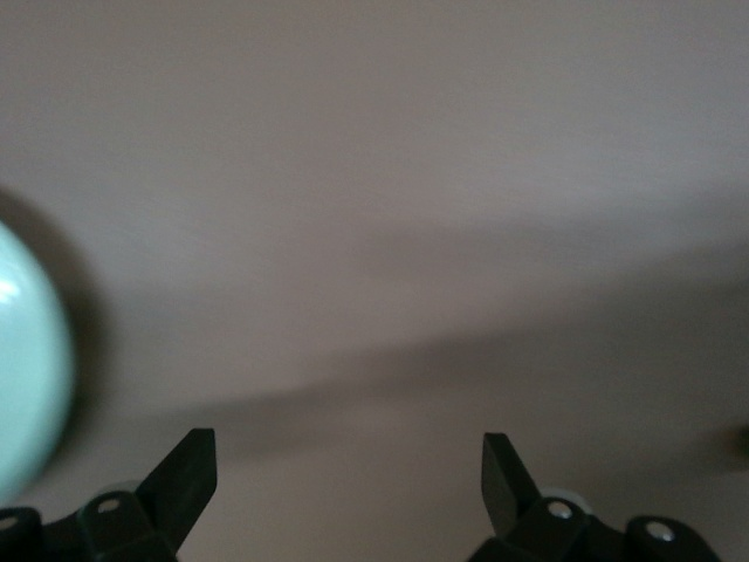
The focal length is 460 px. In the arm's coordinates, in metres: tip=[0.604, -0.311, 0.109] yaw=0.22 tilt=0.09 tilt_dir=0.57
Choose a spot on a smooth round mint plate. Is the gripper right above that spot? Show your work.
Smooth round mint plate: at (35, 336)
Spot straight below the gripper: (346, 377)
Gap right in the image ≈ -0.164 m
Gap up in the image ≈ 0.035 m
Image right, in the arm's axes = (cos(yaw), sin(yaw)) = (cos(0.22), sin(0.22)) = (0.976, 0.218)
Image up, in the arm's axes = (-sin(yaw), cos(yaw)) = (-0.218, 0.976)
Move = gap right × image right + gap up × image up = -0.164 × (0.976, 0.218) + 0.035 × (-0.218, 0.976) = (-0.168, -0.002) m
Goal = tip + move = (0.604, -0.311) + (-0.168, -0.002) = (0.436, -0.313) m
Distance to move = √((-0.168)² + (-0.002)²) = 0.168 m
Lined up (within 0.02 m)? 0.168 ≥ 0.02, so no
